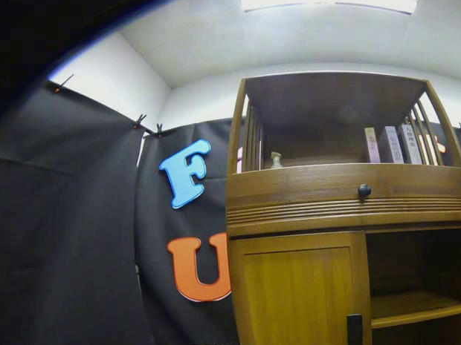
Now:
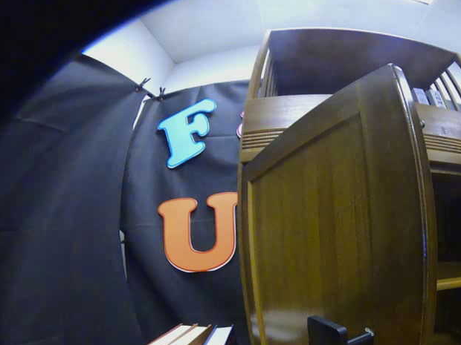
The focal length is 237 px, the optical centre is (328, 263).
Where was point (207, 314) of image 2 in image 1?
[215, 337]
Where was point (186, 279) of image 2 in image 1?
[195, 307]
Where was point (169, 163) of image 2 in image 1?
[174, 204]
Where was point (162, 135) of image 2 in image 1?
[164, 175]
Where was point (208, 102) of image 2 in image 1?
[203, 143]
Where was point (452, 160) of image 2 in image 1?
[397, 220]
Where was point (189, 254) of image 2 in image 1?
[197, 286]
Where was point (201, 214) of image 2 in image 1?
[204, 252]
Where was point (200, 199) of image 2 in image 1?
[203, 238]
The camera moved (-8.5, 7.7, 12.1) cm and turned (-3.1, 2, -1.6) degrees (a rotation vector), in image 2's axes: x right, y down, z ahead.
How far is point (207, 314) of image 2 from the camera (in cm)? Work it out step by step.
In image 1: (215, 337)
Lens distortion: too large to triangulate
Depth by eye ~ 74.9 cm
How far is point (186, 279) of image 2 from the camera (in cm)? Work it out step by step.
In image 1: (195, 307)
Lens distortion: too large to triangulate
Depth by eye ~ 72.2 cm
